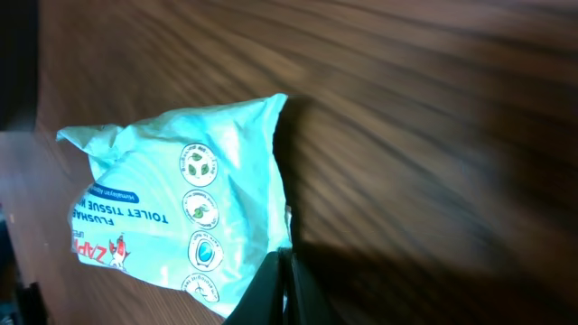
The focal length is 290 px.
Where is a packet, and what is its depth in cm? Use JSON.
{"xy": [177, 220], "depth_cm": 10.0}
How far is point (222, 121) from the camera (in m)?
0.093
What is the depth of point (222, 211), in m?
0.092
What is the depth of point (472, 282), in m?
0.068
